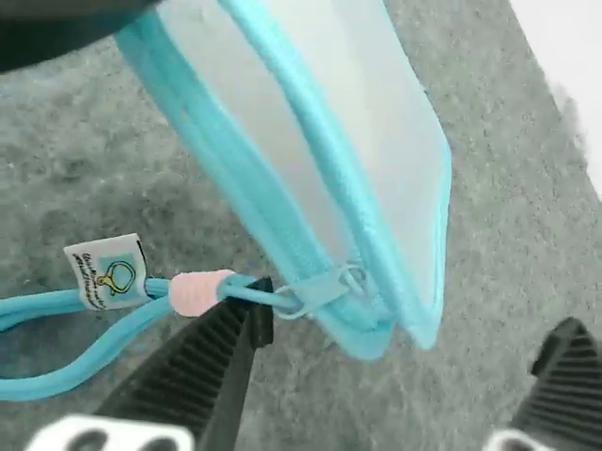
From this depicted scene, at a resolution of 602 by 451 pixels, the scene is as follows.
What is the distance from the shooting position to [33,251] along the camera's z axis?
0.174m

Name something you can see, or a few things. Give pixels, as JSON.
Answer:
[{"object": "pink bead", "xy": [195, 292]}, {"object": "cord", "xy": [240, 288]}]

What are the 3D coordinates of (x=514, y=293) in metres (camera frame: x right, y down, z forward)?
(0.140, 0.046, 0.291)

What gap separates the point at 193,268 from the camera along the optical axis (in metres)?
0.200

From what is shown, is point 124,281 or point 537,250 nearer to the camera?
point 124,281

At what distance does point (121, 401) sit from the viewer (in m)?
0.081

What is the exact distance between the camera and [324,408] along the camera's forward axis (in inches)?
8.34

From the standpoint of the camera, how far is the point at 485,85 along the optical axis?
0.330 meters

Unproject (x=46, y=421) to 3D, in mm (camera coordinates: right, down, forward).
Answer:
(-101, 75, 162)

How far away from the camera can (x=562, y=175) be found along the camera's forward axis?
34.6cm

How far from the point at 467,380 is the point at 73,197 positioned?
235mm

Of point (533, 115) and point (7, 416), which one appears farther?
point (533, 115)

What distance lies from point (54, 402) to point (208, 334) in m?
0.105

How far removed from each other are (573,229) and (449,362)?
6.63 inches

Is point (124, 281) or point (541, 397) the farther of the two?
point (124, 281)

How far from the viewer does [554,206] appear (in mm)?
333

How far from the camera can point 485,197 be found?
301mm
